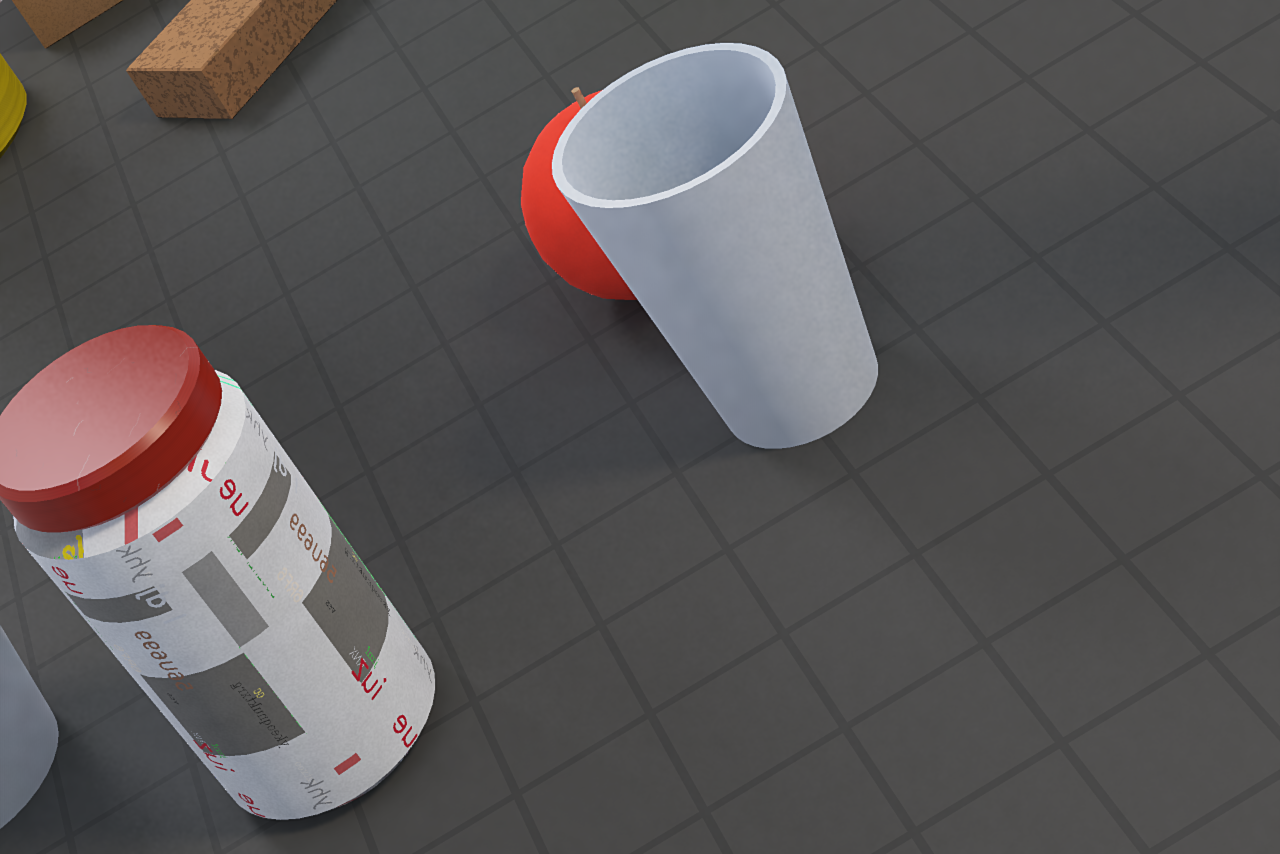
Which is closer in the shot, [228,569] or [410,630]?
[228,569]

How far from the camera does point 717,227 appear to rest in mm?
622

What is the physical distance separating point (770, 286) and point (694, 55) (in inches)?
2.79

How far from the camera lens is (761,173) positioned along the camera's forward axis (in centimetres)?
62.0

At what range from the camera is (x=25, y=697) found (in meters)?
0.707

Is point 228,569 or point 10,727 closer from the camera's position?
point 228,569

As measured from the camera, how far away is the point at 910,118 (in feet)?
2.548

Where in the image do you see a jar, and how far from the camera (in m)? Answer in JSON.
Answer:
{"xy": [212, 571], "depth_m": 0.591}

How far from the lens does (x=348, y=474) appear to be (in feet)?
2.499

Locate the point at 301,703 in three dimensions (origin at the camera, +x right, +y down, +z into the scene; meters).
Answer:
(-0.088, 0.072, 0.621)

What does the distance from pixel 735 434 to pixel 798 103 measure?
163 millimetres

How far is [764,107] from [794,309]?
2.27 inches

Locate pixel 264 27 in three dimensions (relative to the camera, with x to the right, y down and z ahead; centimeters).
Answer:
(-15.5, -16.5, 98.0)

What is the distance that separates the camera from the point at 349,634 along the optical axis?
24.65 inches

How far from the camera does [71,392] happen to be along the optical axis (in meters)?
0.601

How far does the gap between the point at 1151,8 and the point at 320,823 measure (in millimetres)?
369

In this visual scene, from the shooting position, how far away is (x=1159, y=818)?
0.539m
